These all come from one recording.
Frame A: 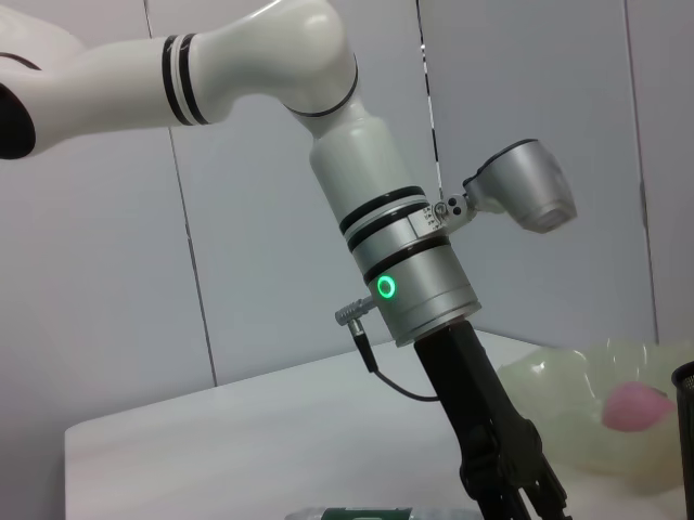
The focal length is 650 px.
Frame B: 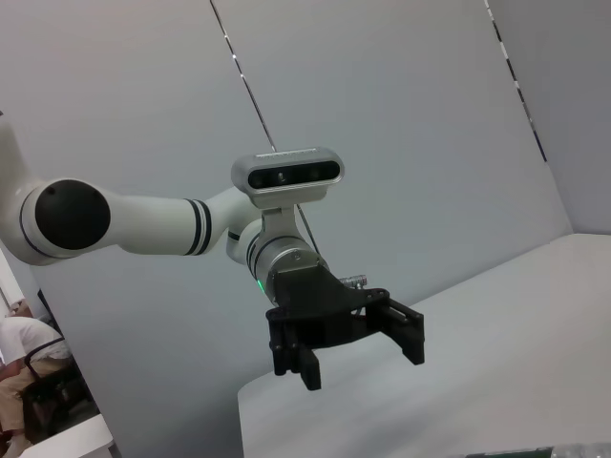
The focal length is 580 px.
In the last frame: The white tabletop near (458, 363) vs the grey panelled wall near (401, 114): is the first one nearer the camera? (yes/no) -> Yes.
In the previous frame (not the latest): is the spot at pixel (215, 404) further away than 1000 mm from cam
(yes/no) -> No.
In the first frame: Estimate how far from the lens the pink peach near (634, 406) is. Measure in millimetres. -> The camera is 534 mm from the pink peach near (634, 406).
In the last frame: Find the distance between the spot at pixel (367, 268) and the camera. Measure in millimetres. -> Looks like 945 mm.
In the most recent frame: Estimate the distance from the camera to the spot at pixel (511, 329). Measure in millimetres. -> About 703 mm.
